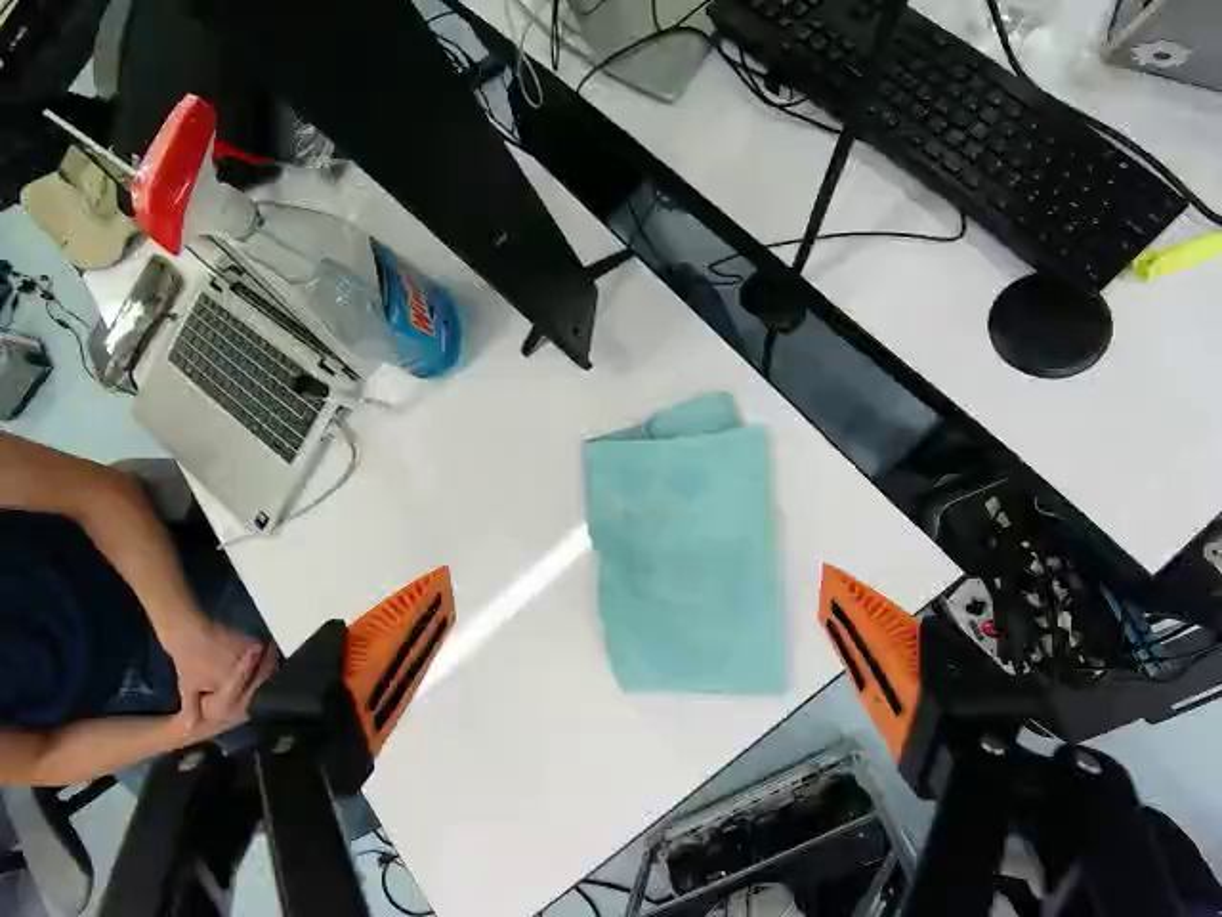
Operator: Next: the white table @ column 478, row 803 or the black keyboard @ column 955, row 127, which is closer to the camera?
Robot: black keyboard
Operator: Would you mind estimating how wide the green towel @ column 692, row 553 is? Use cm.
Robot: 16.4
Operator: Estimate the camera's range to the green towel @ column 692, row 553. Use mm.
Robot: 411
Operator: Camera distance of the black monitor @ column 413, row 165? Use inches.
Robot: 7.9
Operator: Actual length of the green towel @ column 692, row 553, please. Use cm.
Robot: 26.2
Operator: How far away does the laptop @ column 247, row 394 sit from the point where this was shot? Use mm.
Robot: 569
